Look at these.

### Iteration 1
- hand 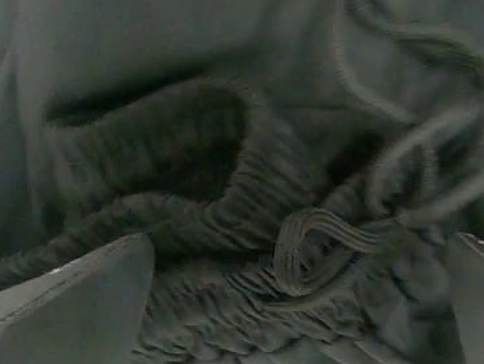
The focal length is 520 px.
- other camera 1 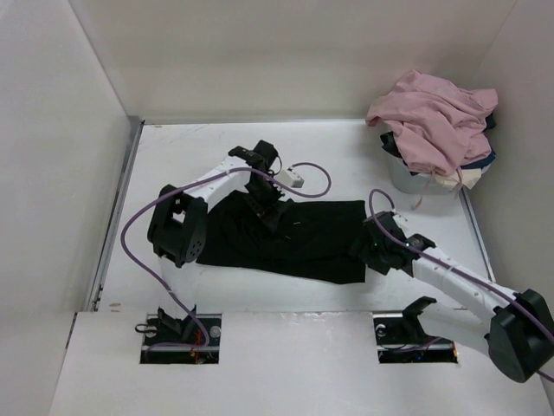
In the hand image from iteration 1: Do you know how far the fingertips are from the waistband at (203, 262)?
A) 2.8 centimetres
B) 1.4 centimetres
A

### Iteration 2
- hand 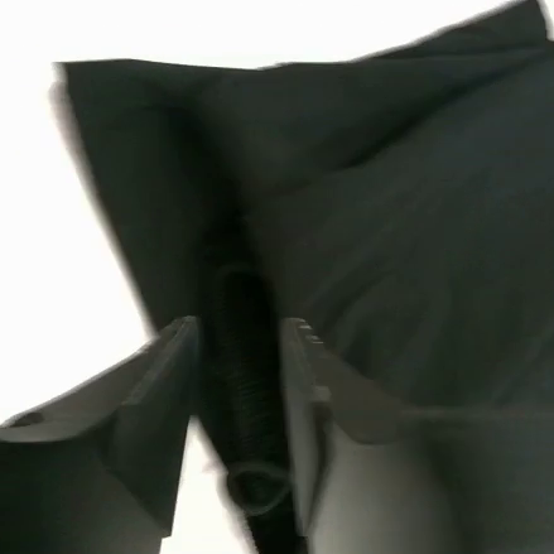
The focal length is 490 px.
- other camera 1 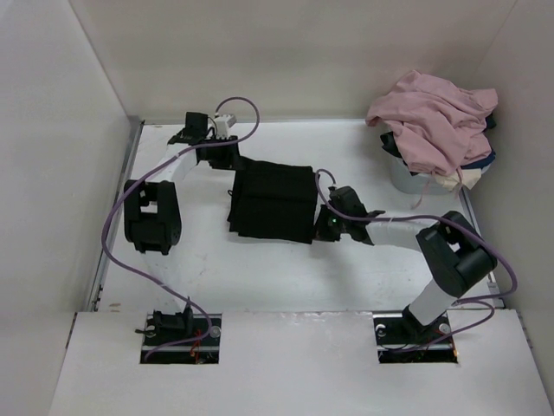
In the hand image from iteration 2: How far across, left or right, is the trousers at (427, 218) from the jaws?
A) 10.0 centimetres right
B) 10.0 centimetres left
A
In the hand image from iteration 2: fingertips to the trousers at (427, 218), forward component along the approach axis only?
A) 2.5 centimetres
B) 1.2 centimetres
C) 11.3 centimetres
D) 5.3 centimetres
C
